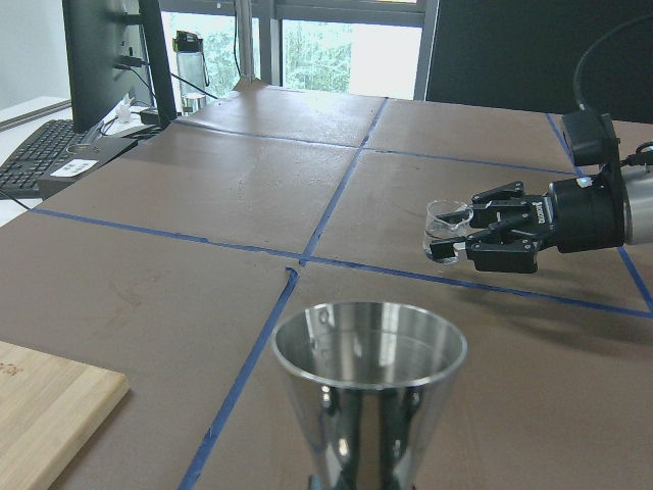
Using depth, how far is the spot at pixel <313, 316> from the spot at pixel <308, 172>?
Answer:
22.6 in
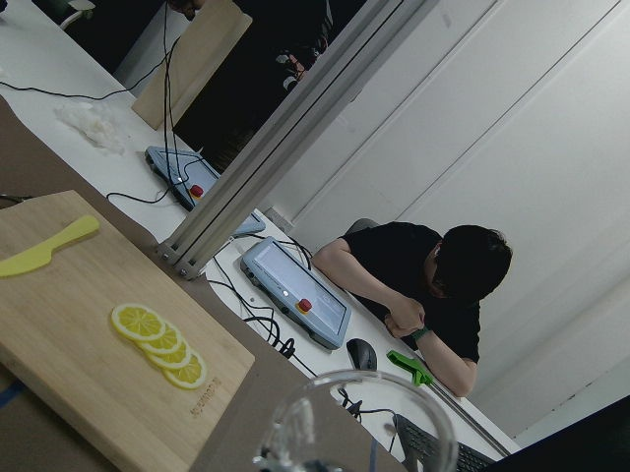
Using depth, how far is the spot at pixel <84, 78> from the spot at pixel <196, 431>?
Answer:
41.6 in
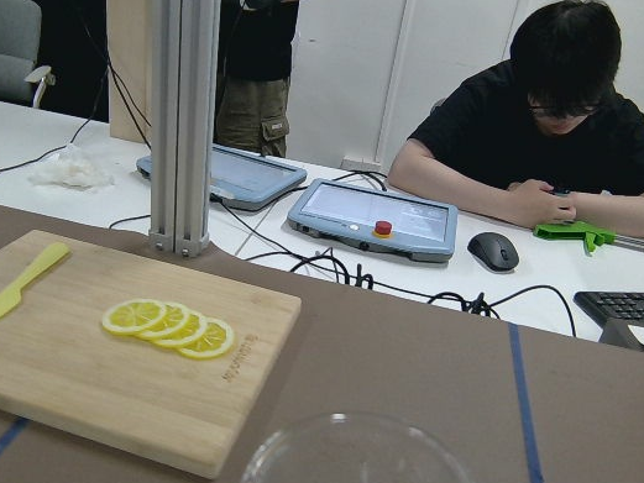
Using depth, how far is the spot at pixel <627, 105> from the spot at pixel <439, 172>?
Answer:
18.2 in
